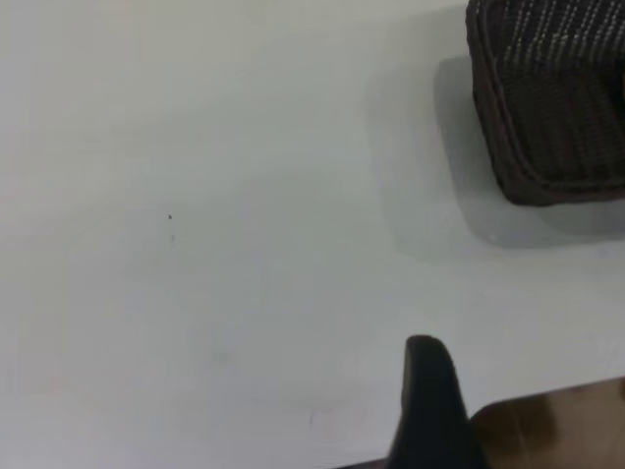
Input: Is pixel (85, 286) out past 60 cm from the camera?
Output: no
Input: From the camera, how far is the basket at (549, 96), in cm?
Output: 55.9 cm
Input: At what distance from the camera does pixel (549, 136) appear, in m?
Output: 0.543 m
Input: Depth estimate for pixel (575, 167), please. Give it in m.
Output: 0.531 m
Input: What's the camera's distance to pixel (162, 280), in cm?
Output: 50.6 cm
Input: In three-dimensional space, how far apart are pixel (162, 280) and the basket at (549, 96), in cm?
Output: 38.6 cm
